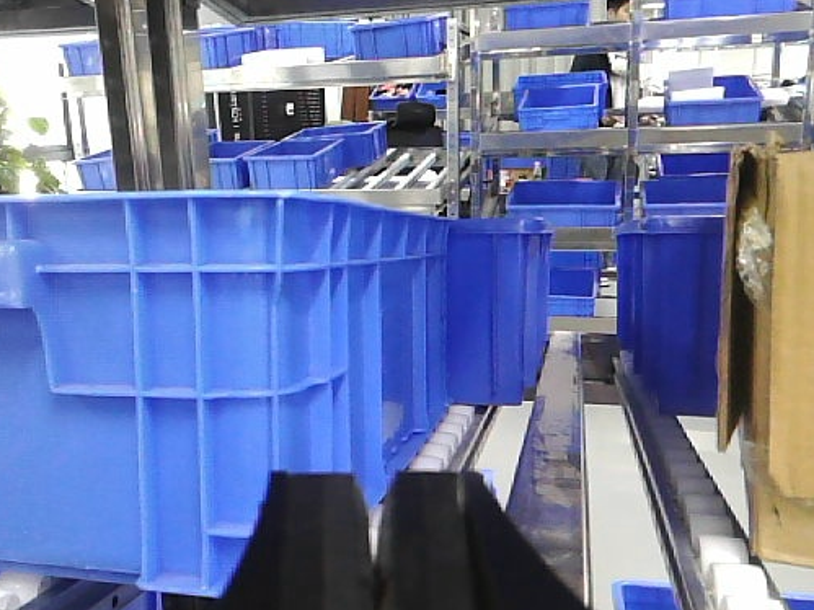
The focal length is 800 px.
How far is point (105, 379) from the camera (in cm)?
34.4
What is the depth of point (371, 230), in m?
0.437
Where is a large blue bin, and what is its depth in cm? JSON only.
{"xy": [669, 256], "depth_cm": 69.4}
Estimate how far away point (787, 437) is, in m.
0.381
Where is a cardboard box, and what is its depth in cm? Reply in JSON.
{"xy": [806, 369], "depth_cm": 37.7}
